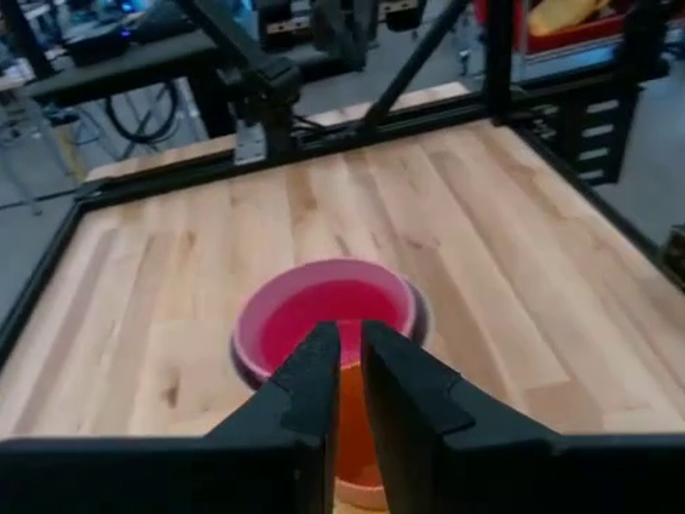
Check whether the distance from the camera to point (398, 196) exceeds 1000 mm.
no
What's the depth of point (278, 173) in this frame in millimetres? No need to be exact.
The camera is 767 mm from point (278, 173).
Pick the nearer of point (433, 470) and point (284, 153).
Point (433, 470) is nearer the lens.
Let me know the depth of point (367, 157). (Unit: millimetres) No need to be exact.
753 mm, roughly.
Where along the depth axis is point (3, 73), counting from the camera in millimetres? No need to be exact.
It's roughly 2387 mm from the lens.
